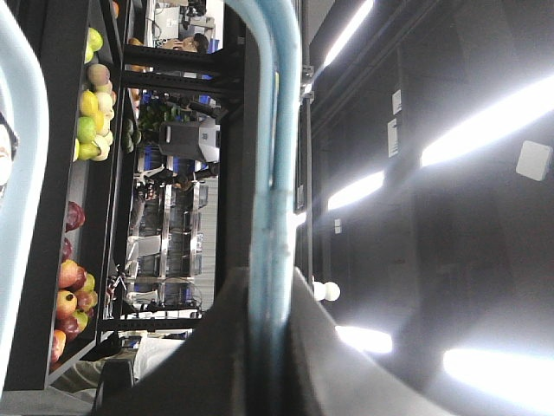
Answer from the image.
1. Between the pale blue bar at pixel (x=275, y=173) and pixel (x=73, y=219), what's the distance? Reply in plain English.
Best guess: 108.2 centimeters.
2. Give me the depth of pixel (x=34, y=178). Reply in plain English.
22.5 centimeters, roughly.
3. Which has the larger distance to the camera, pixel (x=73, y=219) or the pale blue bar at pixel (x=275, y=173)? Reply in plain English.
It would be pixel (x=73, y=219).
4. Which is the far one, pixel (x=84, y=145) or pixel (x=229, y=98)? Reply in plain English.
That would be pixel (x=229, y=98).
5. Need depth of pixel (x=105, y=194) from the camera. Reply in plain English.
It's roughly 156.8 centimeters from the lens.
